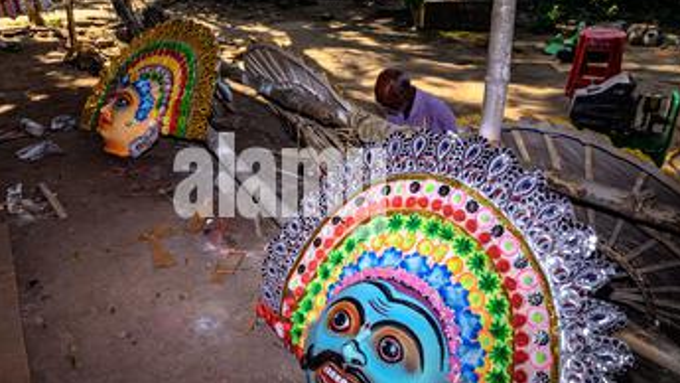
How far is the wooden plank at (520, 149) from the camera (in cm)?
308.4
